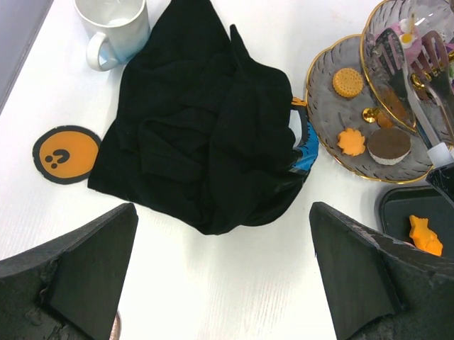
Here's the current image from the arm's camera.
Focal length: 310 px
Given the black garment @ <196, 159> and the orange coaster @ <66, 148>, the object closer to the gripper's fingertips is the black garment.
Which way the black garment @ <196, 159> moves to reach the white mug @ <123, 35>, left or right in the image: left.
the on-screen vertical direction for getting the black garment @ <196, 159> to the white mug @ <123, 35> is up
